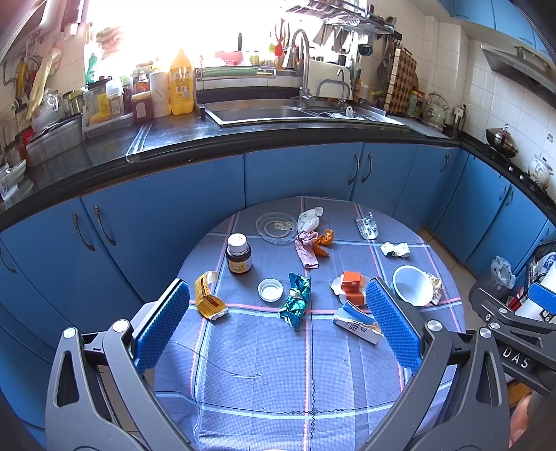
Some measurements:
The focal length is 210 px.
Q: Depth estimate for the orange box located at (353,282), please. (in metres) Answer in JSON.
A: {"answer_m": 0.330}
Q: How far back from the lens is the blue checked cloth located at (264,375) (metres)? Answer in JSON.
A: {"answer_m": 0.239}
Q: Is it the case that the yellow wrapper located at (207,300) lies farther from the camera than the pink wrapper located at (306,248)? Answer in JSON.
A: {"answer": false}
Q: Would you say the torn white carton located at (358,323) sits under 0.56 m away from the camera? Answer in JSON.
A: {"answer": true}
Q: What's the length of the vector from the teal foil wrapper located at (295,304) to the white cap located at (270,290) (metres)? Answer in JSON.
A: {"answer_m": 0.056}
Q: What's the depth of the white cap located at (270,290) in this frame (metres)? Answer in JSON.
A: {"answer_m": 0.350}
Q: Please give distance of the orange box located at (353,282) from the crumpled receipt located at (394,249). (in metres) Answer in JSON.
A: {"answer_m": 0.169}
